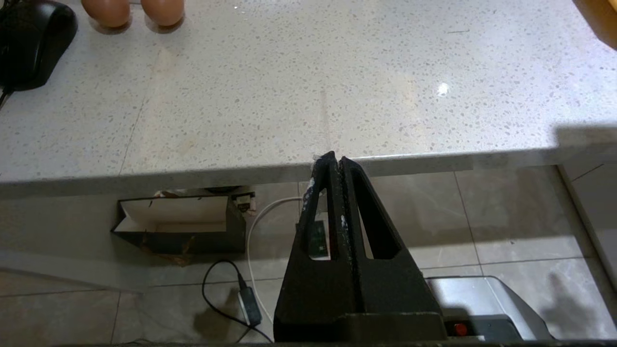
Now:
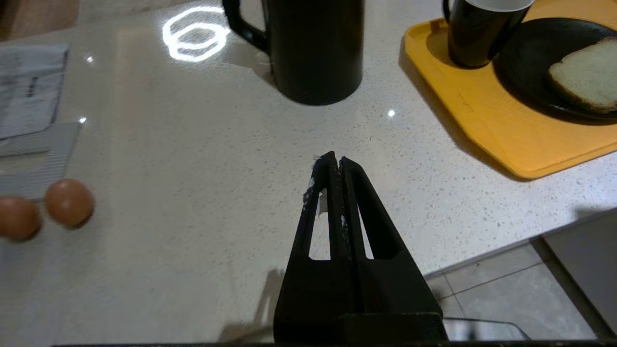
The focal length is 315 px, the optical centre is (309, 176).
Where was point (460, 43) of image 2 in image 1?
out of view
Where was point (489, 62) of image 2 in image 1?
out of view
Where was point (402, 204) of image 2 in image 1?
[520, 79]
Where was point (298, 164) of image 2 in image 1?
[407, 21]
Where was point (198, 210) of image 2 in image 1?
[293, 41]
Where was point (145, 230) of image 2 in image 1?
[236, 47]
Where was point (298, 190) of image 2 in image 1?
[404, 44]
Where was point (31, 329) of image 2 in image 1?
[114, 107]
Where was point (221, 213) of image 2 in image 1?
[318, 48]
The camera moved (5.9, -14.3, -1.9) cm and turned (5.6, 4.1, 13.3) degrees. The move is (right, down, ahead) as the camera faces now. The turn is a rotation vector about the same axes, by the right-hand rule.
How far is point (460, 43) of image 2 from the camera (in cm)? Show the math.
In image 1: out of view, so can't triangulate
Estimated depth ≈ 43.1 cm
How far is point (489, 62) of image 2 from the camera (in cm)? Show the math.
In image 1: out of view, so can't triangulate
Estimated depth ≈ 46.6 cm
